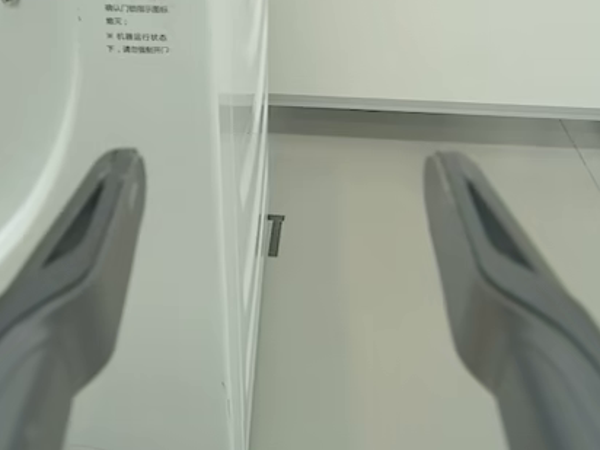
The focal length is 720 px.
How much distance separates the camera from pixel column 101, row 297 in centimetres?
About 8.2 centimeters from the camera.

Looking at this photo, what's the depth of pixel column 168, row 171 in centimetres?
About 34.6 centimeters from the camera.

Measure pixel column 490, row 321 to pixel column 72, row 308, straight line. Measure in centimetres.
They're about 4.6 centimeters apart.

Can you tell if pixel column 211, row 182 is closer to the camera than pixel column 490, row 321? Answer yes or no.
No

